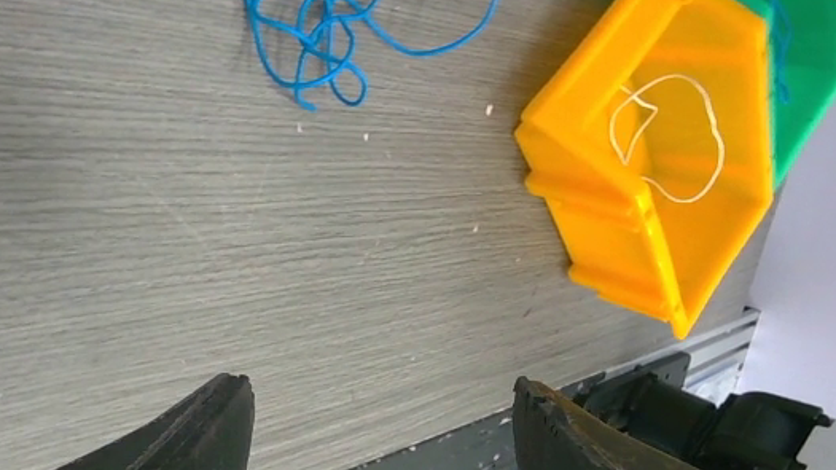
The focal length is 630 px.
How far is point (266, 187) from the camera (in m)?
0.244
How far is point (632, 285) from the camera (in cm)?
37.2
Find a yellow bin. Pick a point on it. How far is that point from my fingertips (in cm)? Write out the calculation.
Where the fingertips would meet: at (380, 390), depth: about 14.9 cm
Yellow bin: at (674, 39), depth: about 33.7 cm
Forward = object depth - fingertip depth = 33.7 - 14.9 = 18.8 cm
Right of the fingertips: about 15.6 cm
Down from the fingertips: about -16.8 cm
Straight-line distance = sqrt(forward^2 + right^2 + down^2) = sqrt(18.8^2 + 15.6^2 + (-16.8)^2) = 29.6 cm
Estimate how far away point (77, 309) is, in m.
0.210
